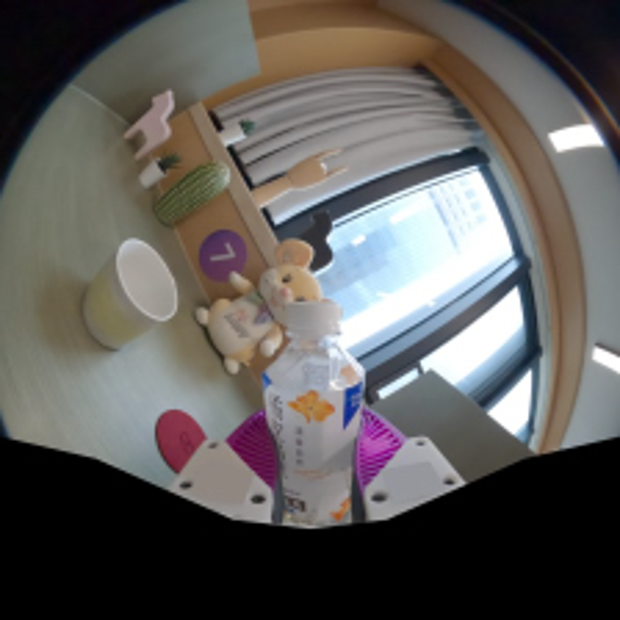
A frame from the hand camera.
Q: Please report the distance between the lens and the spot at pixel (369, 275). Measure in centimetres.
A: About 120 centimetres.
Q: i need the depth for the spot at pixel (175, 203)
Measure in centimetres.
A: About 41 centimetres.
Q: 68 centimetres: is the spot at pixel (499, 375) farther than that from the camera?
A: Yep.
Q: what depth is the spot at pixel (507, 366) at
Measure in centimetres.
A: About 132 centimetres.
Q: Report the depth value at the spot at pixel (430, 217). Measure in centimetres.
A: About 116 centimetres.
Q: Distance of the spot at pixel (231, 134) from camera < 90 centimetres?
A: Yep.
